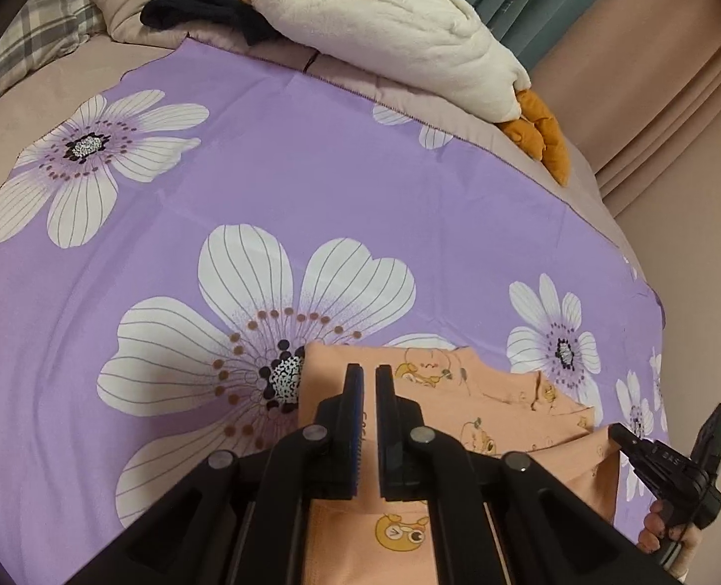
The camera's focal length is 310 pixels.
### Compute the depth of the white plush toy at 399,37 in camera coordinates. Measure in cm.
about 28.7 cm

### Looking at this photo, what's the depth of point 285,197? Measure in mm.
about 249 mm

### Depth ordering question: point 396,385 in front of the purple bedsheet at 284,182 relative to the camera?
yes

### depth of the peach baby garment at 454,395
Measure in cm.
about 21.3 cm

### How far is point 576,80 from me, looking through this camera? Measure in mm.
about 748 mm

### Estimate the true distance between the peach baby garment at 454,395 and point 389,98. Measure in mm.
about 396 mm

